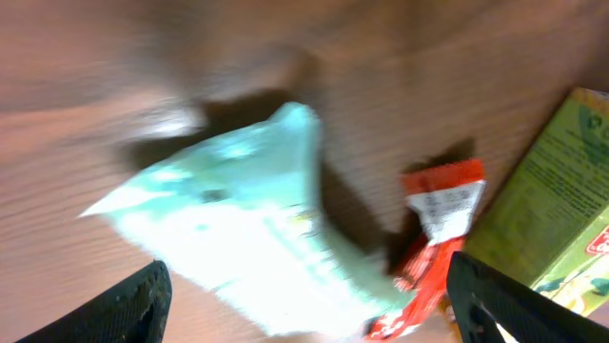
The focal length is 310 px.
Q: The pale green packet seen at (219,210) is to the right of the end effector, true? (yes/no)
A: No
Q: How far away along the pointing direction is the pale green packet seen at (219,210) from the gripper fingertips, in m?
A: 0.014 m
